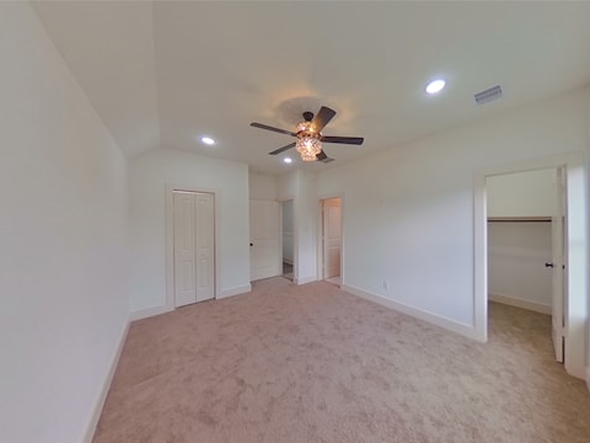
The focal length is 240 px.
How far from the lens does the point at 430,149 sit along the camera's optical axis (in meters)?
3.02

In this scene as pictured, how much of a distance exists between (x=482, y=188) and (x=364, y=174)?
6.40ft

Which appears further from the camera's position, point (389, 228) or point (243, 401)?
point (389, 228)

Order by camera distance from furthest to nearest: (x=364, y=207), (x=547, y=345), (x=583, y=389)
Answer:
(x=364, y=207), (x=547, y=345), (x=583, y=389)

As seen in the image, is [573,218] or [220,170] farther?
[220,170]

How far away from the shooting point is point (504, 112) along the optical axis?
226 cm

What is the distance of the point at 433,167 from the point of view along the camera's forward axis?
3.00 metres

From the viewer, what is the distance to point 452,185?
109 inches

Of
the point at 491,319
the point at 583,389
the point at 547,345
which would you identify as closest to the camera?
the point at 583,389

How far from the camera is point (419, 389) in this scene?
1.88 m

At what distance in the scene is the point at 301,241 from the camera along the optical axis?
534 cm

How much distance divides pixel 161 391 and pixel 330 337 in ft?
5.48

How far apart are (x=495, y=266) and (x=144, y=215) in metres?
5.77

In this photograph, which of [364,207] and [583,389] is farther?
[364,207]

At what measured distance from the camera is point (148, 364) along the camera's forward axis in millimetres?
2630

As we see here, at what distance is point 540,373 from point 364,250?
2.65 m

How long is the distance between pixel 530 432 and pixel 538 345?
4.68ft

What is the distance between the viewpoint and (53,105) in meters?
1.45

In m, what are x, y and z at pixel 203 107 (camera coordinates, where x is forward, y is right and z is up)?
(2.60, -0.87, 1.16)

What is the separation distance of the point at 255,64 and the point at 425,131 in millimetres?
2248

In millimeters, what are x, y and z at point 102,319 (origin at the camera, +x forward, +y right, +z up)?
(2323, -1589, -834)

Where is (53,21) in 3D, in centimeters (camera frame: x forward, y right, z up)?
(132, -111, 94)

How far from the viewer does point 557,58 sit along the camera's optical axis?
149 cm
